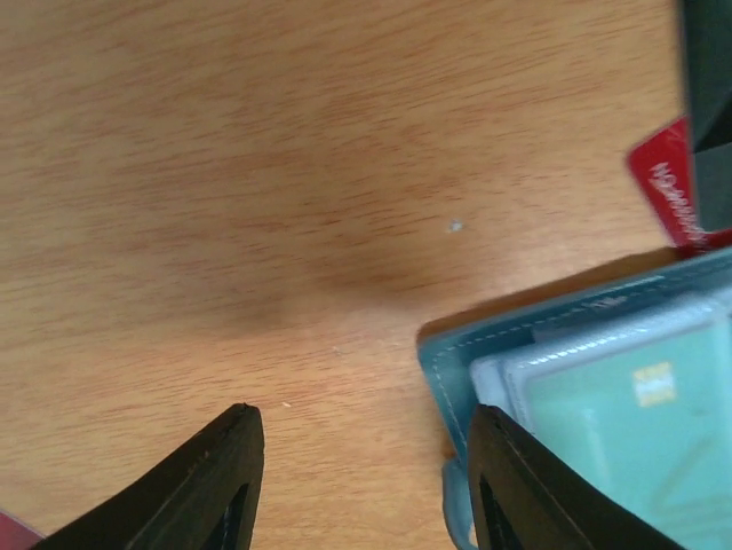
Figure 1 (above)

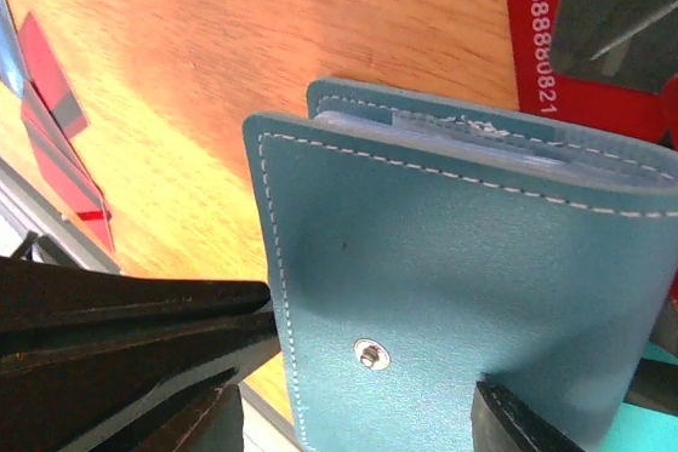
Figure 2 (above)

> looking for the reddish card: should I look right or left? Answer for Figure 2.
left
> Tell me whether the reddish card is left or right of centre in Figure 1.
right
